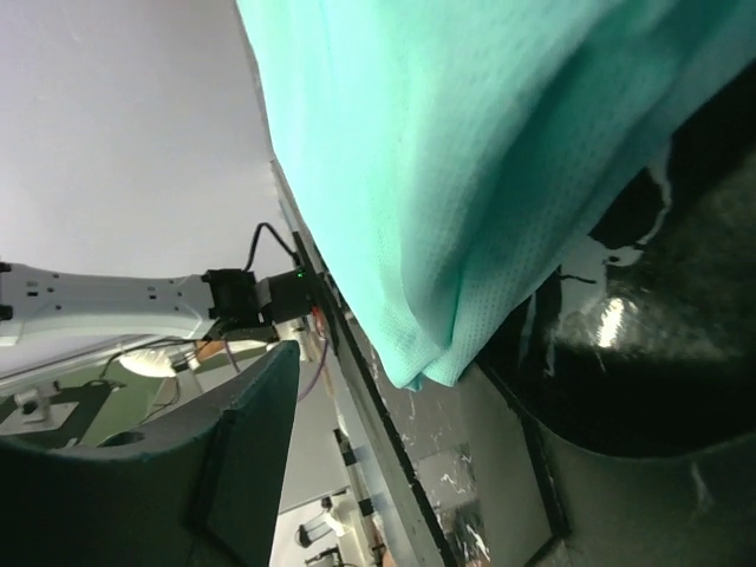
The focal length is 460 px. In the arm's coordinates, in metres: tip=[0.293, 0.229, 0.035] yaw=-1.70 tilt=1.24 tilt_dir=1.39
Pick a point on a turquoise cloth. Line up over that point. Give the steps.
Turquoise cloth: pixel (457, 136)
Spot straight below the gripper: (460, 324)
Error right in the image ≈ 0.029 m
Error up in the image ≈ 0.088 m
Image right, in the arm's axes = (cos(yaw), sin(yaw)) = (cos(-1.70), sin(-1.70)) = (-0.129, -0.992)
Image up, in the arm's axes = (-sin(yaw), cos(yaw)) = (0.992, -0.129)
Move = error right · image right + error up · image up = 0.029 · (-0.129, -0.992) + 0.088 · (0.992, -0.129) = (0.084, -0.040) m
New position = tip + move = (0.293, 0.229) + (0.084, -0.040) = (0.377, 0.189) m
Length of the move = √(0.084² + (-0.040)²) = 0.093 m
Already lined up (within 0.02 m)? 0.093 ≥ 0.02, so no
